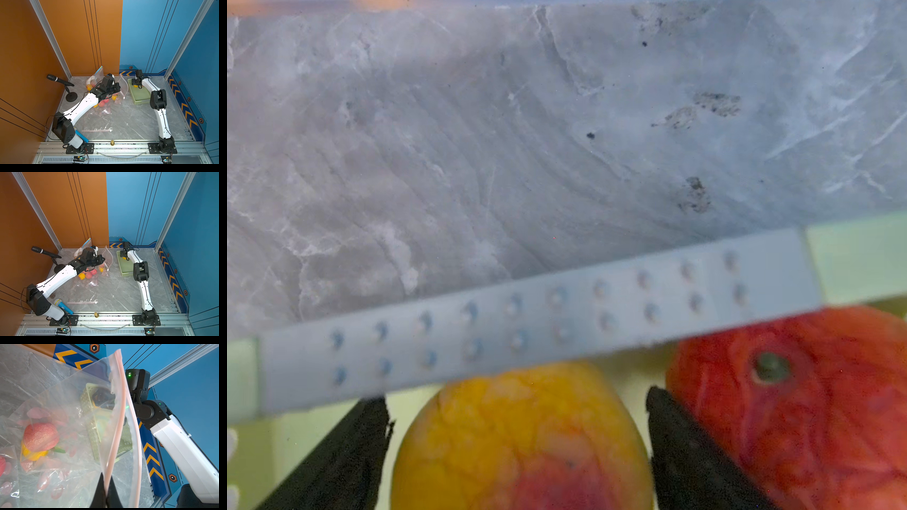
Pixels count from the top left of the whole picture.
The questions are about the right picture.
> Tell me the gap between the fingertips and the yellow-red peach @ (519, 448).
That's about 2.2 centimetres.
